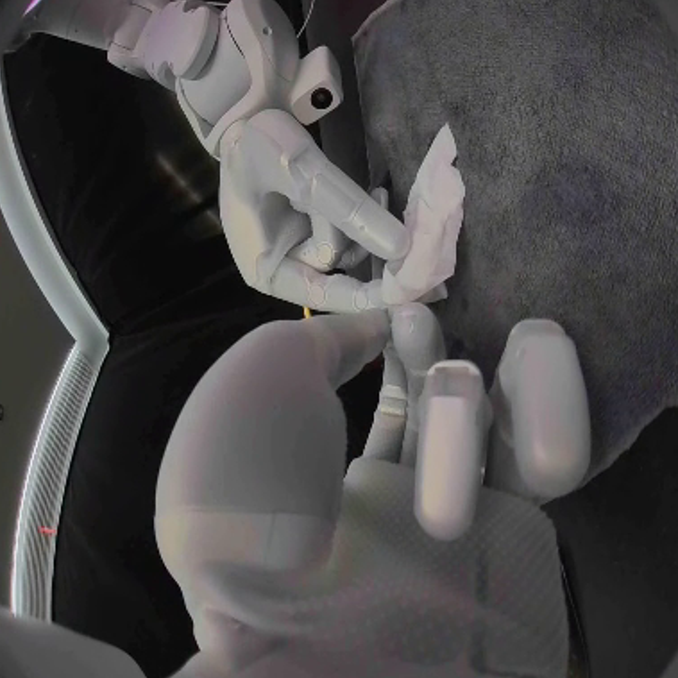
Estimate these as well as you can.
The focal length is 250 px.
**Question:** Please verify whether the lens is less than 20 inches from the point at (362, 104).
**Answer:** Yes.

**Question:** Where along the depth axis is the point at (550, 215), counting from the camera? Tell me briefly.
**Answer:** 2.7 inches from the camera.

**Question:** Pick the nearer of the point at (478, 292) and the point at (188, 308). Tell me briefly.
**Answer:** Looks like the point at (478, 292).

